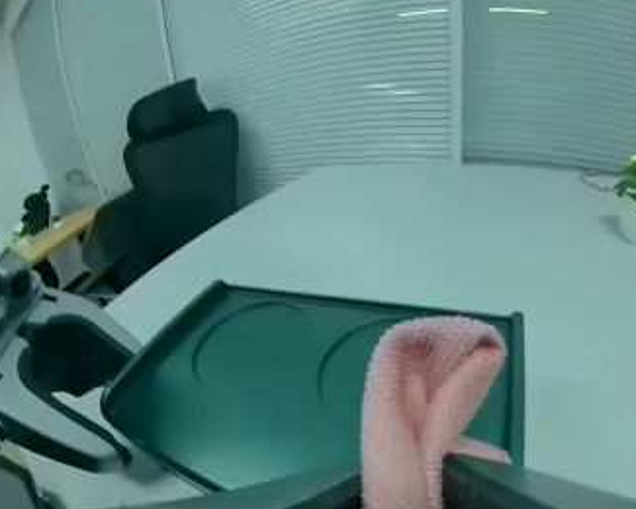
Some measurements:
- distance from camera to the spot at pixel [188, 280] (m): 0.453
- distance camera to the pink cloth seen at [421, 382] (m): 0.088
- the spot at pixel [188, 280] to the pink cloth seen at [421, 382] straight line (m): 0.429
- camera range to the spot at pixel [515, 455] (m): 0.081
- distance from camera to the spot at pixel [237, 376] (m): 0.171
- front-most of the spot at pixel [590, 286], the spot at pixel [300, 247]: spot at pixel [590, 286]
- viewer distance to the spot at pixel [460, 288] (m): 0.282
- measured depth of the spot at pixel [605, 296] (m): 0.207
